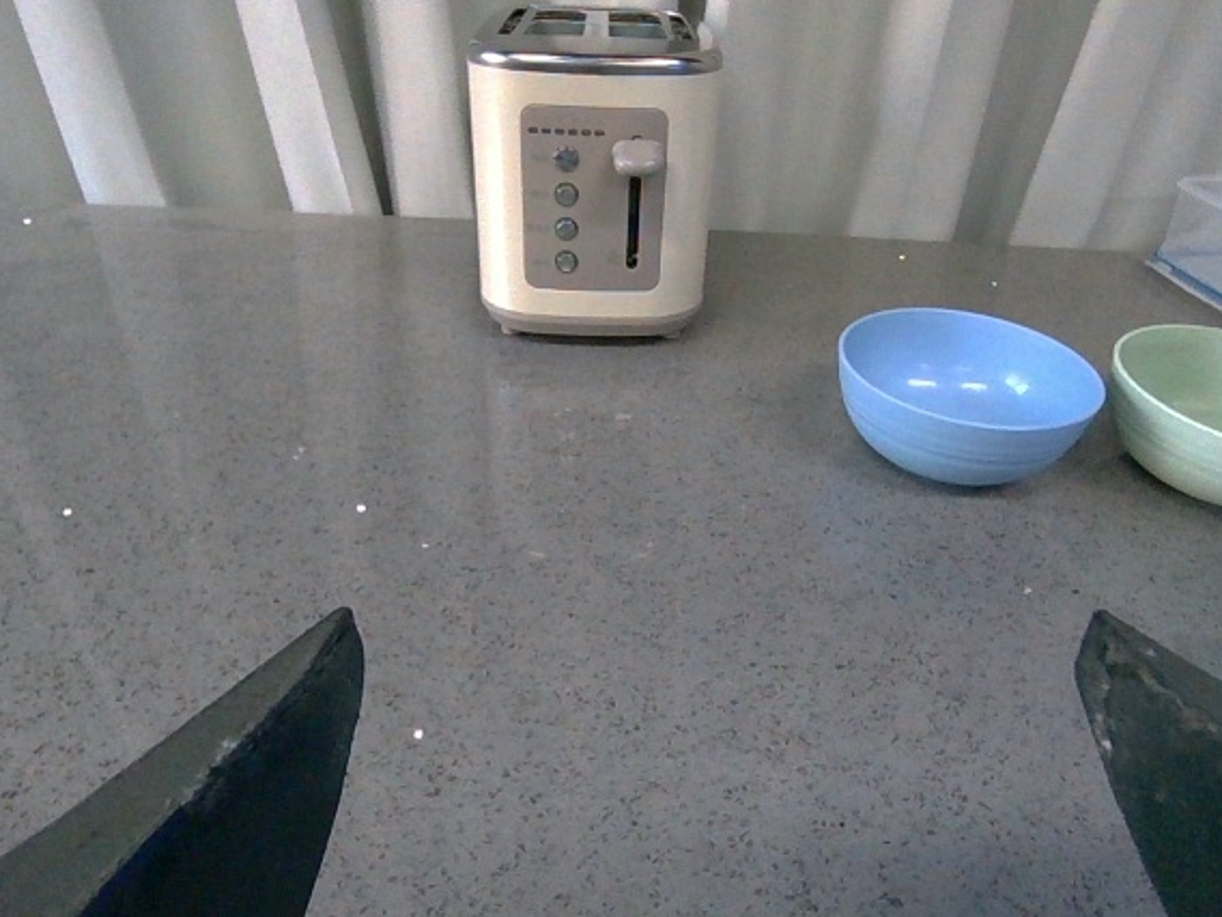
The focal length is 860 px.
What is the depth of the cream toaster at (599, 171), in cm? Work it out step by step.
Actual size ≈ 14.3 cm
Endpoints: (474, 167), (711, 175)
Size in the image = √((711 - 474)² + (175 - 167)²) = 237 px
Depth = focal length × actual size / size in the image = 860 × 14.3 / 237 = 51.9 cm
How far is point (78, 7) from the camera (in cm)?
69.9
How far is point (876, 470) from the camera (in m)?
0.461
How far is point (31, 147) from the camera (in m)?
0.782
